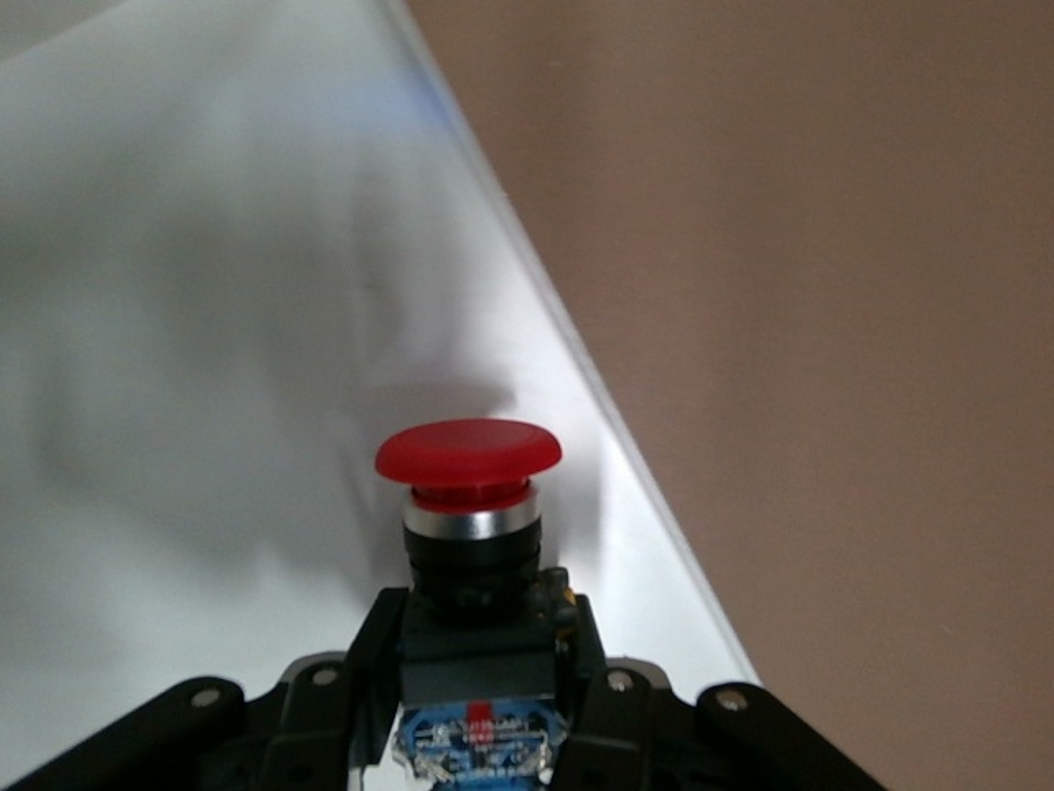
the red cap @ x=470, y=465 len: 3.8 centimetres.
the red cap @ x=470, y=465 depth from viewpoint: 13.2 centimetres.
